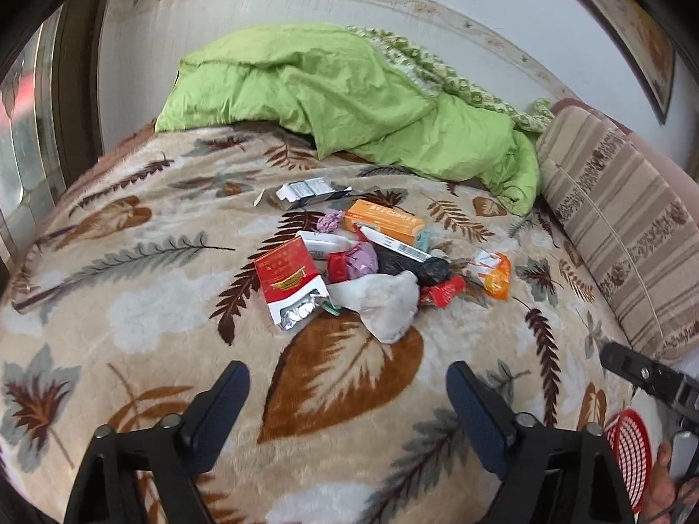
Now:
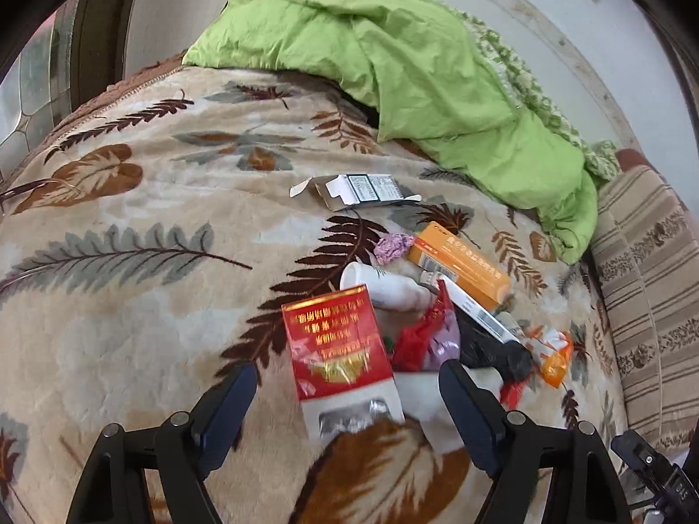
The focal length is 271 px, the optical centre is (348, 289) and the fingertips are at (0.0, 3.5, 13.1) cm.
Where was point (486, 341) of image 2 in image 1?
[404, 260]
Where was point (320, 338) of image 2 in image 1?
[277, 270]
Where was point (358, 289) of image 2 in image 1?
[296, 239]
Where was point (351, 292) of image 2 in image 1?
[293, 242]
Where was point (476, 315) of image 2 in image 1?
[397, 248]
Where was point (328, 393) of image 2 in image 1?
[284, 297]
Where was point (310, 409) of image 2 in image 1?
[274, 308]
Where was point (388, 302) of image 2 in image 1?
[326, 251]
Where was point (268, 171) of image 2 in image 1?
[237, 194]
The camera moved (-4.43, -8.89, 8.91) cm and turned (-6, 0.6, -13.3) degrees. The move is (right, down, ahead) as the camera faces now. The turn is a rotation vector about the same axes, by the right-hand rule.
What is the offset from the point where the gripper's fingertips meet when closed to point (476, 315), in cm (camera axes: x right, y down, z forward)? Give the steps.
Same point in image 1: (397, 248)
Lens distortion: small
Corrected for the turn = (397, 248) rotated by (6, -0.6, 13.3) degrees = (407, 231)
Parallax in y = 231 - 315 = -84 px
Pixels from centre = 231 - 289 = -58 px
Depth = (focal length · move down - pixels from centre · move ahead) / parallax = (271 · (-8.89) - (-58) · 8.91) / (-84) = (-2409.19 - (-516.78)) / (-84) = -1892.41 / (-84) = 22.5 cm
Right of the camera ≈ 11.6 cm
Down from the camera ≈ 2.4 cm
Offset = (right, down, depth) - fingertips = (11.6, 2.4, 22.5) - (0.0, 3.5, 13.1) = (11.6, -1.1, 9.4) cm
Between the fingers? no
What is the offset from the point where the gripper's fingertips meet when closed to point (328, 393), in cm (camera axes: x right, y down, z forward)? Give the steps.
Same point in image 1: (284, 297)
Lens distortion: small
Corrected for the turn = (284, 297) rotated by (6, -0.6, 13.3) degrees = (284, 253)
Parallax in y = 253 - 393 = -140 px
Pixels from centre = 253 - 289 = -36 px
Depth = (focal length · move down - pixels from centre · move ahead) / parallax = (271 · (-8.89) - (-36) · 8.91) / (-140) = (-2409.19 - (-320.76)) / (-140) = -2088.43 / (-140) = 14.9 cm
Right of the camera ≈ -1.2 cm
Down from the camera ≈ 6.0 cm
Offset = (right, down, depth) - fingertips = (-1.2, 6.0, 14.9) - (0.0, 3.5, 13.1) = (-1.2, 2.5, 1.8) cm
Between the fingers? no
